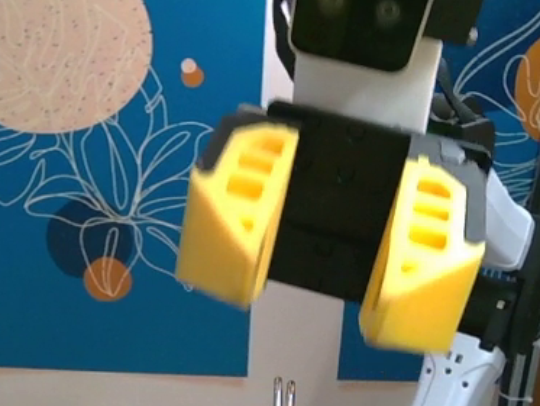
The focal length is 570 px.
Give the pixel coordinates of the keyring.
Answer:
(281, 399)

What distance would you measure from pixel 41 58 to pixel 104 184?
6.47 inches

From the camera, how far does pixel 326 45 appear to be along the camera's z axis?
0.639 ft

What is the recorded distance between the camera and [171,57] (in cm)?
68.2

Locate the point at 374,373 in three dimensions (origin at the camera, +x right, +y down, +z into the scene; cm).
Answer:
(14.5, 23.6, 77.9)

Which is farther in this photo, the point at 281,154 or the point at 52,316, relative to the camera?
the point at 52,316

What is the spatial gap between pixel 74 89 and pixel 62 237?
18.6 centimetres

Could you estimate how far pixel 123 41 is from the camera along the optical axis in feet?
2.21

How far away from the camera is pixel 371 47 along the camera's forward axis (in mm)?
191

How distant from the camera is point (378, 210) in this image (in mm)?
207

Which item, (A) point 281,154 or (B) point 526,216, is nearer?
(A) point 281,154

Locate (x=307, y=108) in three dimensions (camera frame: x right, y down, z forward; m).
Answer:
(0.013, -0.033, 0.203)

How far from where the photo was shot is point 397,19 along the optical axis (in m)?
0.18

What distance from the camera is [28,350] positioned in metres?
0.75

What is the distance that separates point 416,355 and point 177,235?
14.38 inches

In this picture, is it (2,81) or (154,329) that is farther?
(154,329)

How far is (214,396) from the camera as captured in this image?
30.51 inches

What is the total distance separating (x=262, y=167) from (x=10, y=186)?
624 millimetres
